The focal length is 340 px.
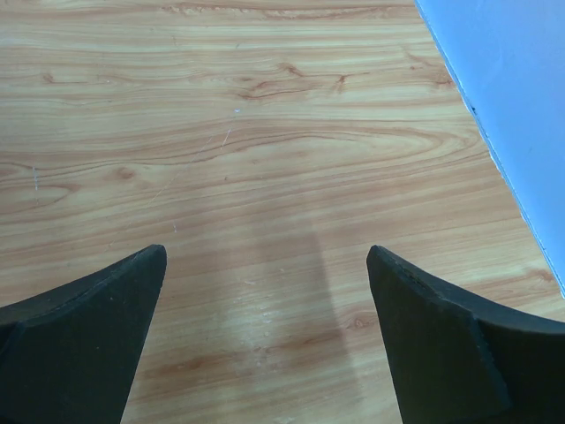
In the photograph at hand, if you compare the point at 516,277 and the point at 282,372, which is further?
the point at 516,277

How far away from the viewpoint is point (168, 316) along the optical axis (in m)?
0.175

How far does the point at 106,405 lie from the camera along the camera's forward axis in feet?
0.330

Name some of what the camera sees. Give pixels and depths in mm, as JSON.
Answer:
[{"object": "wall", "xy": [512, 79], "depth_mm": 300}]

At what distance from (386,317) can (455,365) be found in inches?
1.98

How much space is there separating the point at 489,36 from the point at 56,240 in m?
0.382

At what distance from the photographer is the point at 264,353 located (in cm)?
17.7

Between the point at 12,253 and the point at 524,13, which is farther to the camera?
the point at 524,13

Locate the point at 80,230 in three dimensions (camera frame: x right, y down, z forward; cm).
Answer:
(-10.7, 1.1, 18.3)

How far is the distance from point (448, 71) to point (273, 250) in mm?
225

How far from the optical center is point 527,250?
235mm

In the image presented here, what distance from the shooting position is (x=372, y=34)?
28.9 centimetres

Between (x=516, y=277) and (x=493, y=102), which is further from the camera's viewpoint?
(x=493, y=102)

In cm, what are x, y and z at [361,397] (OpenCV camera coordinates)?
(4.3, 9.8, 17.8)

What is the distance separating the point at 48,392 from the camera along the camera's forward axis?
0.248 feet

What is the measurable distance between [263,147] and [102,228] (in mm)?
107

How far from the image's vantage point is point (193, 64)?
0.787 feet

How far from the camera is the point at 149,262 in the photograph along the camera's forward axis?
5.21 inches
